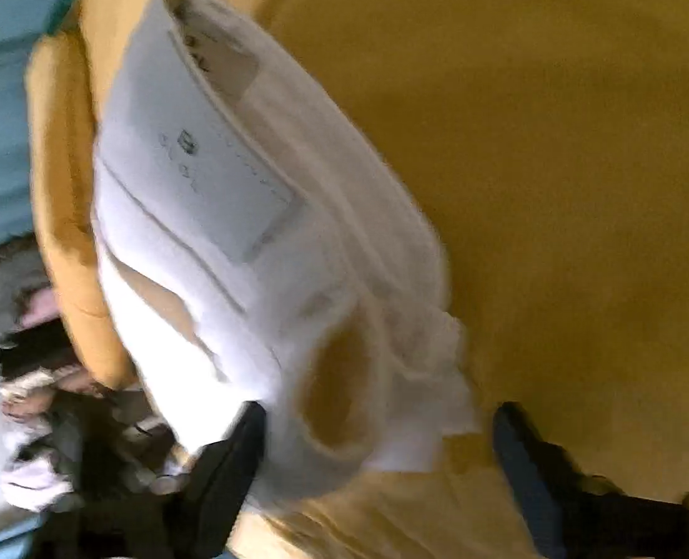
Taking depth into account, what's the distance between the surface at (548,483) and the surface at (556,472)?

0.5cm.

Can you see whether the surface at (554,469) or the surface at (63,201) is farther from the camera?
1) the surface at (554,469)
2) the surface at (63,201)

2)

Say whether the surface at (556,472) is located less than 11cm from the camera that shot this.
1) Yes
2) No

1)

Estimate the distance from the camera to the surface at (548,483).
1) 7.2cm
2) 14.8cm

1)

Now find how far the surface at (554,469) is from the surface at (63,201).
1) 126.1cm
2) 84.9cm

2)

